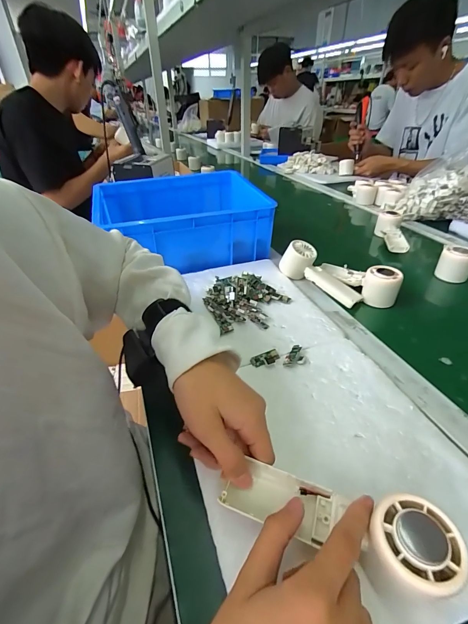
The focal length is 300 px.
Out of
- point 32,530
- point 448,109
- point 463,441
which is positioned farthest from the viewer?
point 448,109

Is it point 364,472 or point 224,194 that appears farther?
point 224,194

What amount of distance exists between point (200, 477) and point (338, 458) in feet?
0.439

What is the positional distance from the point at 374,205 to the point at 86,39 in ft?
3.309

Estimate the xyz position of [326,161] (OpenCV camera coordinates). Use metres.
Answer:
(0.381, -0.620, 1.268)

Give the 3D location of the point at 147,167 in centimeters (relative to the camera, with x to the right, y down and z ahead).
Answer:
(-22.3, -37.4, 78.9)

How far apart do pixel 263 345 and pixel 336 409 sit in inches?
4.98

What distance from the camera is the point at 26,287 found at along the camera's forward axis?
21.0 cm

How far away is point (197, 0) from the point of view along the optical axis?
2.575 feet

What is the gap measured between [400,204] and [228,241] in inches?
21.43

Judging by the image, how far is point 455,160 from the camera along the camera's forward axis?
0.788 m

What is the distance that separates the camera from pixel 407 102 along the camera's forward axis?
116.7 cm

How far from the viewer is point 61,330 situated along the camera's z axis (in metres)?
0.235

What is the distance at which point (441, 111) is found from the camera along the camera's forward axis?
108.9 cm

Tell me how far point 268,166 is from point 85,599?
1550 mm

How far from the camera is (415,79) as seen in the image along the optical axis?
42.32 inches

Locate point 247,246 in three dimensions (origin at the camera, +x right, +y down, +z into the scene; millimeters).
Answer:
(27, -131, 612)

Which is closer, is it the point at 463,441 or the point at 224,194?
the point at 463,441

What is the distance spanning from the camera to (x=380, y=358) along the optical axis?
1.370ft

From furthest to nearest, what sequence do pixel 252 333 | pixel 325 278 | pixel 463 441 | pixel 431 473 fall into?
pixel 325 278
pixel 252 333
pixel 463 441
pixel 431 473

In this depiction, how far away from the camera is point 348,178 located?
1.209 meters

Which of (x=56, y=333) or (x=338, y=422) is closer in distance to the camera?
(x=56, y=333)

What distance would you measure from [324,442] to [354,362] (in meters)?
0.125
